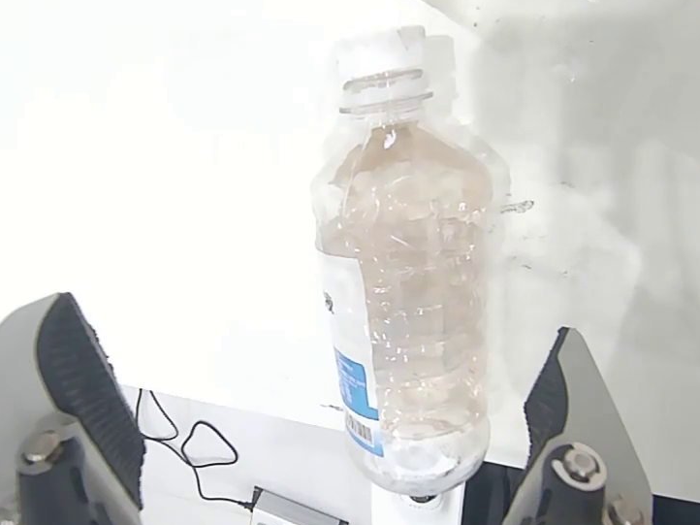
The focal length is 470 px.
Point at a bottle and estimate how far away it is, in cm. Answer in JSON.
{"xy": [401, 203], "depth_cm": 15.3}
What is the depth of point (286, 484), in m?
1.315
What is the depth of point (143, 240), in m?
0.258
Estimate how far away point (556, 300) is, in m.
0.207
